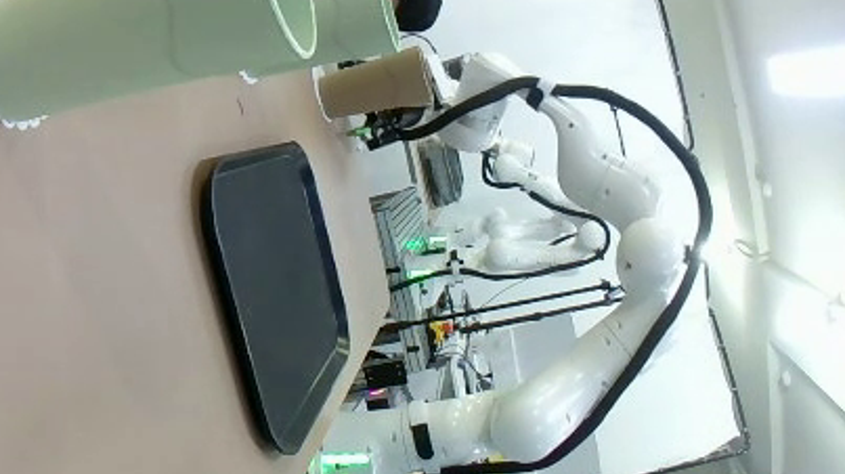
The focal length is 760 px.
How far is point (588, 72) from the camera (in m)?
3.342
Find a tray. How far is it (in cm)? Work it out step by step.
Pixel: (277, 294)
Opposite edges: (244, 151), (311, 430)
Apparent span = sqrt((311 - 244)^2 + (430 - 151)^2) = 287 px
Actual span ≈ 28.8 cm
Depth = focal length * actual span / apparent span = 760 * 28.8 / 287 = 76.3 cm
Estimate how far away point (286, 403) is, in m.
0.702
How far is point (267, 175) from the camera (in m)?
0.805
